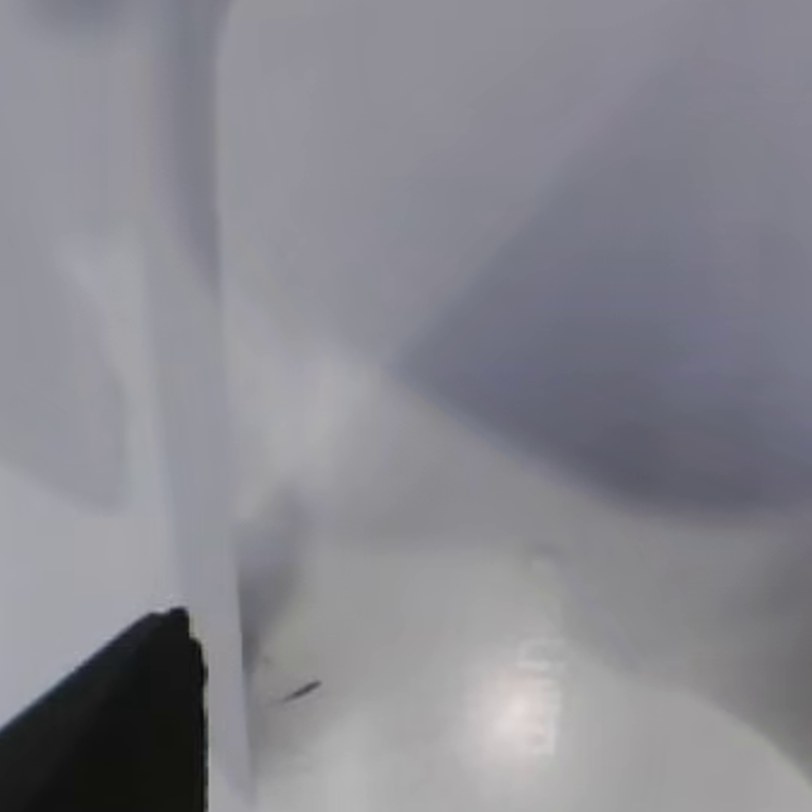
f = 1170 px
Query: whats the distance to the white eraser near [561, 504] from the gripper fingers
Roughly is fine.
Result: 0.02 m.
